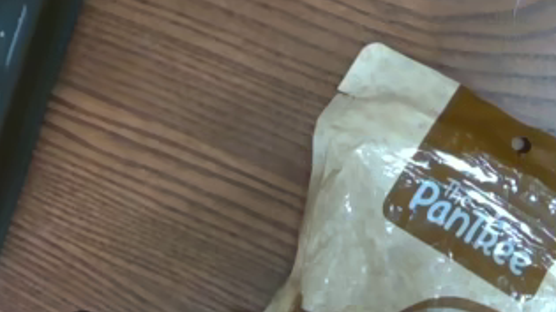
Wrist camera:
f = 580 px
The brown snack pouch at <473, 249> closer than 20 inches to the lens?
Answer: yes
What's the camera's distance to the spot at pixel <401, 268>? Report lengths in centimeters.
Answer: The depth is 21.7 centimeters.
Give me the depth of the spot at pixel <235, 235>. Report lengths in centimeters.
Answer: 26.9 centimeters, roughly.
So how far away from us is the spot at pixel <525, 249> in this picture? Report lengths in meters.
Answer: The depth is 0.209 meters.
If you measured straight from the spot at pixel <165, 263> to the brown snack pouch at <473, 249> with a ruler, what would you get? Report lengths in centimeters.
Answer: Approximately 14.3 centimeters.
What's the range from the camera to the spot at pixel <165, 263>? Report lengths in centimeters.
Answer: Roughly 28.0 centimeters from the viewpoint.
